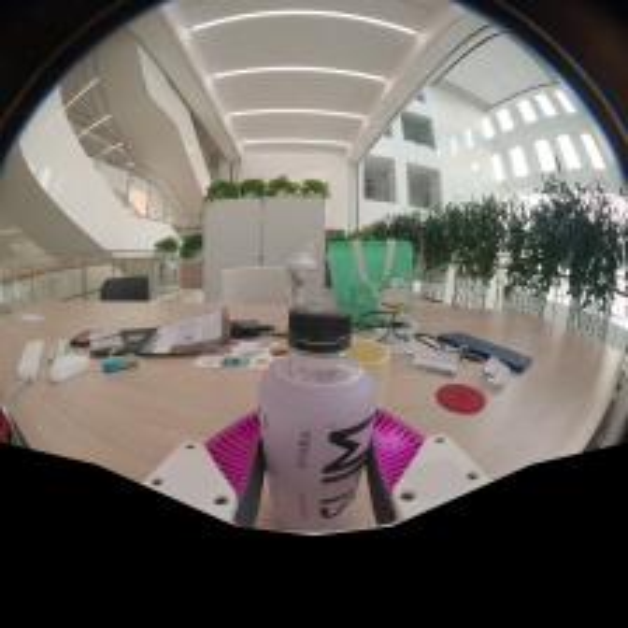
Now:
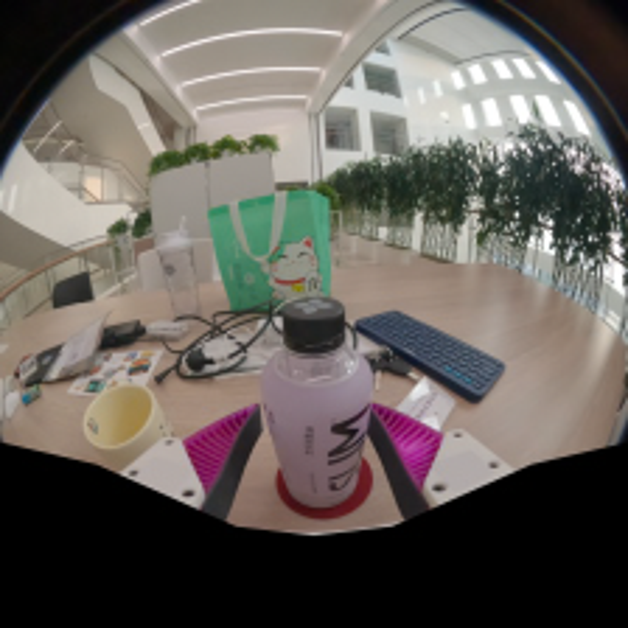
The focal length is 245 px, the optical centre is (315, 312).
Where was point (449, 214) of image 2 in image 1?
[480, 269]
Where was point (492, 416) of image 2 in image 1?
[531, 379]
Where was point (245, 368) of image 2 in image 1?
hidden
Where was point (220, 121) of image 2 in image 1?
[263, 159]
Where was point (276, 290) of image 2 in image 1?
[381, 311]
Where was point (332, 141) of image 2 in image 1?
[369, 191]
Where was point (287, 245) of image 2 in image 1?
[392, 278]
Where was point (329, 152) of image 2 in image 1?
[366, 203]
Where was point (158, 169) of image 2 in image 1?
[214, 196]
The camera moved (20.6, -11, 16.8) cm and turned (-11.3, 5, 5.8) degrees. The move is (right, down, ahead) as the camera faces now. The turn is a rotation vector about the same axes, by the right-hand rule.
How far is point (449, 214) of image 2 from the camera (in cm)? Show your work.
Match in image 1: (480, 269)
Lens distortion: too large to triangulate
Depth: about 222.2 cm
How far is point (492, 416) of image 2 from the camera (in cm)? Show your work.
Match in image 1: (531, 379)
Lens distortion: too large to triangulate
Depth: about 22.9 cm
